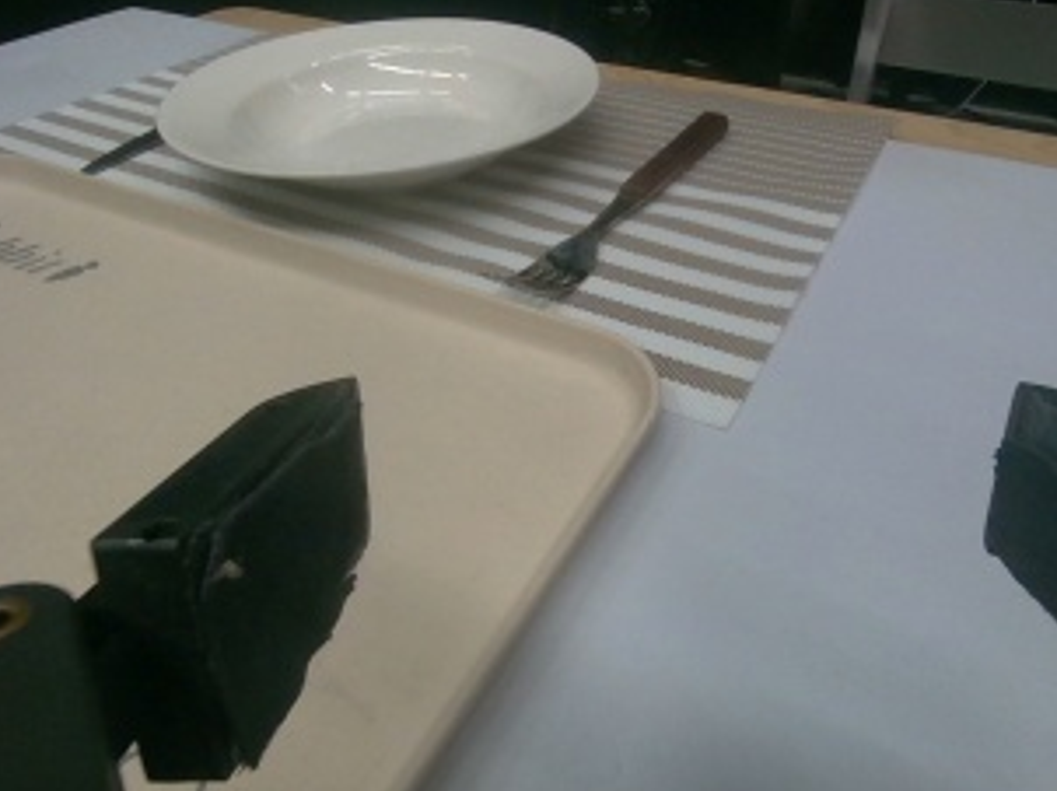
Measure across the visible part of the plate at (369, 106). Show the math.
Real span ~ 20.4 cm
Opposite edges: (158, 115), (592, 95)
Apparent span = sqrt((592 - 158)**2 + (115 - 95)**2) = 434 px
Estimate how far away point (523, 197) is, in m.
0.36
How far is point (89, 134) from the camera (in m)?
0.42
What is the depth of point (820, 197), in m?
0.35
